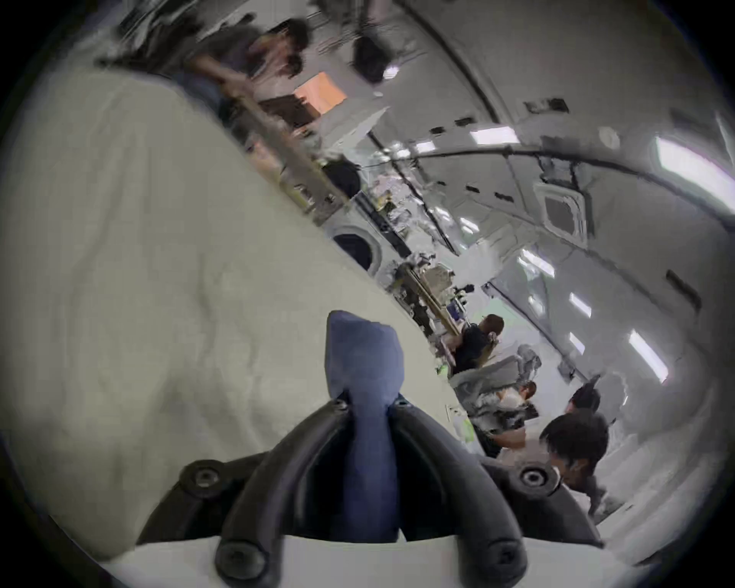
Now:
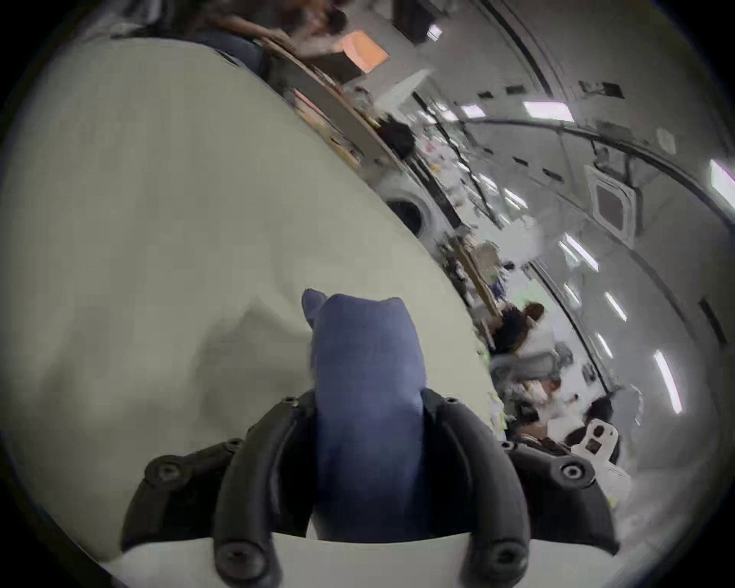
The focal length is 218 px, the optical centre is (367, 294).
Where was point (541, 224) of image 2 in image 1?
[497, 244]
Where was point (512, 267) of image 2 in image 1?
[472, 288]
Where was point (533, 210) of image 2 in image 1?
[487, 233]
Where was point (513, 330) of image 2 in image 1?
[473, 345]
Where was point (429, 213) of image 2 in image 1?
[378, 245]
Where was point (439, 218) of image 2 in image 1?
[387, 248]
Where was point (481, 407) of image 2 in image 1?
[445, 422]
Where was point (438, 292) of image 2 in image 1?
[385, 316]
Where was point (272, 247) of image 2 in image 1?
[199, 264]
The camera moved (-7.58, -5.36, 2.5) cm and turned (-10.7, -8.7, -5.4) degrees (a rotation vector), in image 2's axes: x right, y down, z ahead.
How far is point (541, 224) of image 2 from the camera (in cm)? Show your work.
Same point in image 1: (497, 244)
Lens distortion: too large to triangulate
Depth ≈ 503.8 cm
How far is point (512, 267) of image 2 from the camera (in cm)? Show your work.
Same point in image 1: (472, 288)
Lens distortion: too large to triangulate
Depth ≈ 391.1 cm
